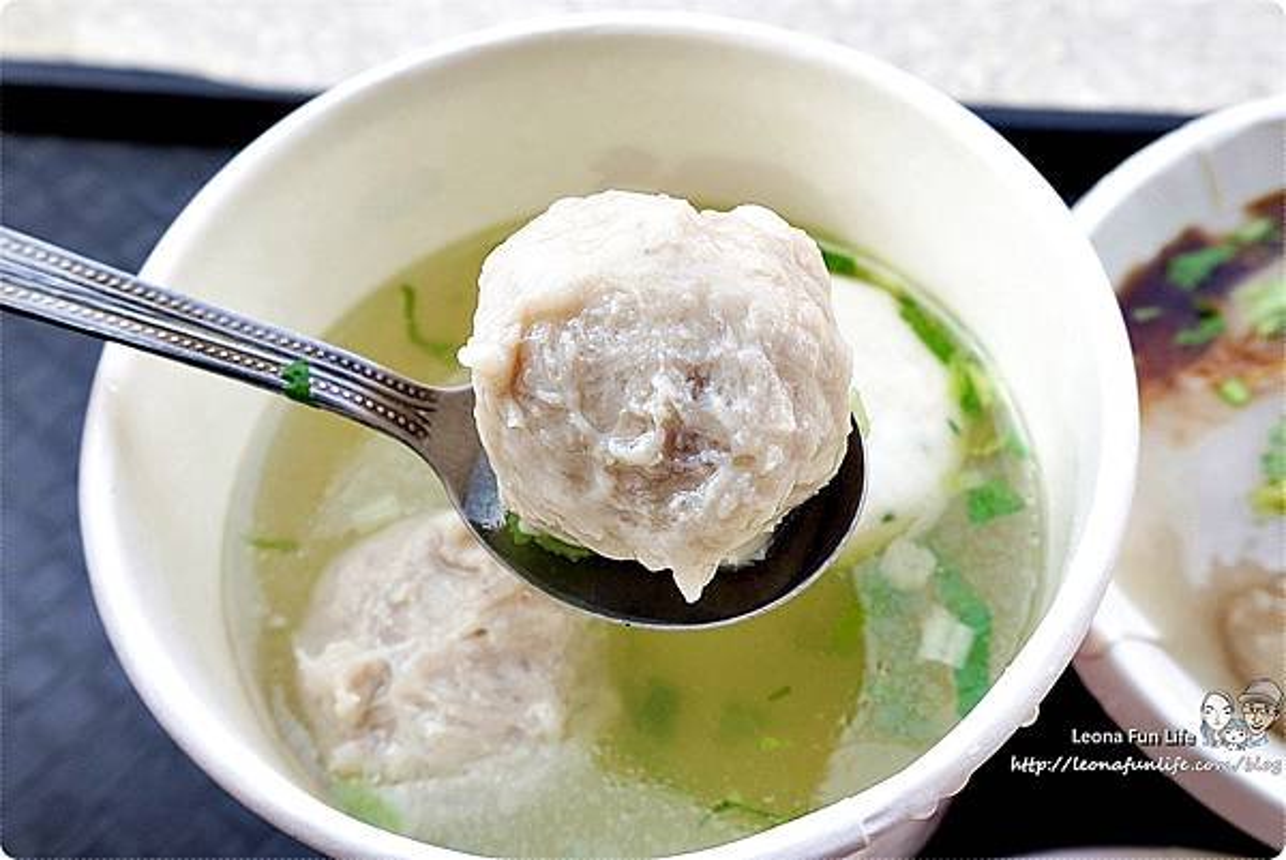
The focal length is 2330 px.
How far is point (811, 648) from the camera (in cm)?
30.1
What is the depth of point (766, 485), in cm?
25.2
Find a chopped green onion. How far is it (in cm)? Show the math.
Location: (980, 629)
Edges: (952, 567), (978, 702)
Apparent size = √((978 - 952)² + (702 - 567)²) = 137 px
True size ≈ 1.8 cm
Distance = focal length × true size / apparent size = 2330 × 1.8 / 137 = 30.6 cm
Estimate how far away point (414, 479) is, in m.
0.315
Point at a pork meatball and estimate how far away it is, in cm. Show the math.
Location: (659, 376)
Edges: (504, 243), (800, 500)
Apparent size = √((800 - 504)² + (500 - 243)²) = 392 px
True size ≈ 4.2 cm
Distance = focal length × true size / apparent size = 2330 × 4.2 / 392 = 25.0 cm
